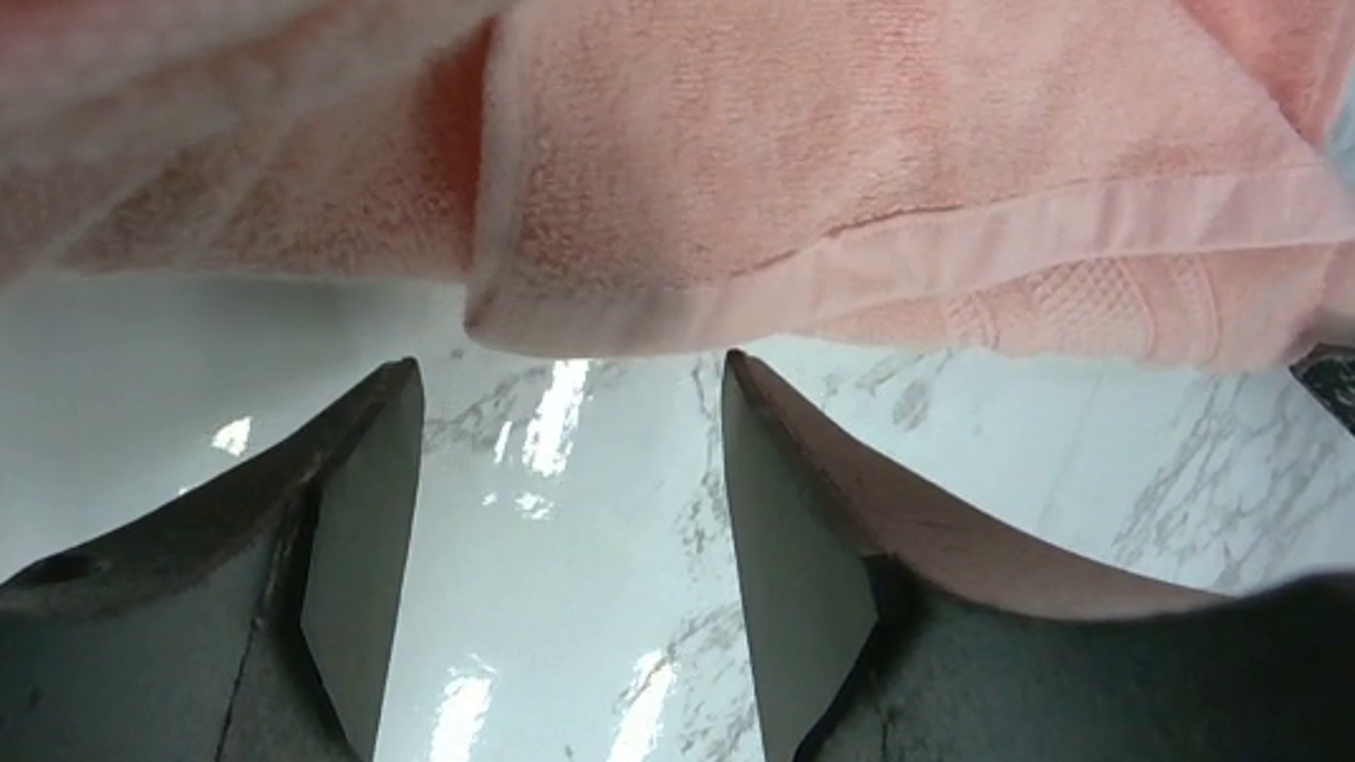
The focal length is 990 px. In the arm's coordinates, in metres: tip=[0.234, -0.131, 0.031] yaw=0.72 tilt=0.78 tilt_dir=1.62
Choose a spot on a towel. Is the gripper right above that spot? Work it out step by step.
Towel: at (695, 1)
Going straight down, the gripper lands at: (545, 373)
Offset right in the picture ≈ 0.025 m
Offset up in the picture ≈ 0.055 m
Picture right, in the arm's axes = (cos(yaw), sin(yaw)) = (cos(0.72), sin(0.72)) = (0.752, 0.659)
Picture up, in the arm's axes = (-sin(yaw), cos(yaw)) = (-0.659, 0.752)
Move = offset right × picture right + offset up × picture up = 0.025 × (0.752, 0.659) + 0.055 × (-0.659, 0.752) = (-0.017, 0.058) m
Goal = tip + move = (0.234, -0.131) + (-0.017, 0.058) = (0.217, -0.073) m
Length of the move = √((-0.017)² + 0.058²) = 0.060 m
Lined up (within 0.02 m)? 0.060 ≥ 0.02, so no
